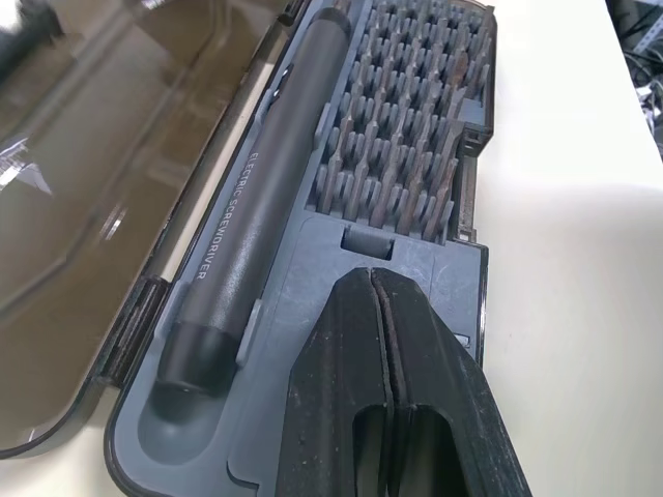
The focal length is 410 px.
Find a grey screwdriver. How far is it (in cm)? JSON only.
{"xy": [203, 341], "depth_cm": 8.6}
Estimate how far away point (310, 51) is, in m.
0.134
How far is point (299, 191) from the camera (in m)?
0.116
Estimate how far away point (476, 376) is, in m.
0.063
